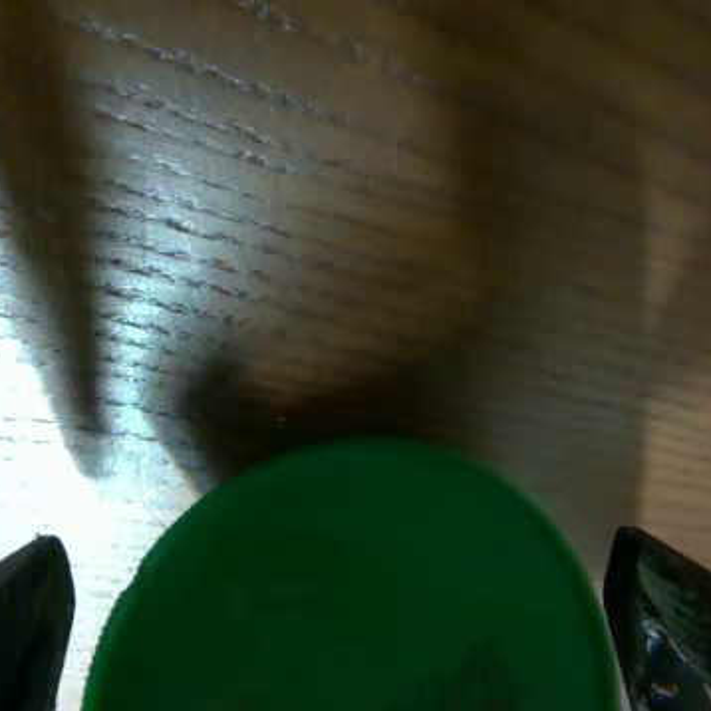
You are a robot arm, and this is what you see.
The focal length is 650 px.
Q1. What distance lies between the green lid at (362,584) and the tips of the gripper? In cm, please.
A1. Around 1.5 cm.

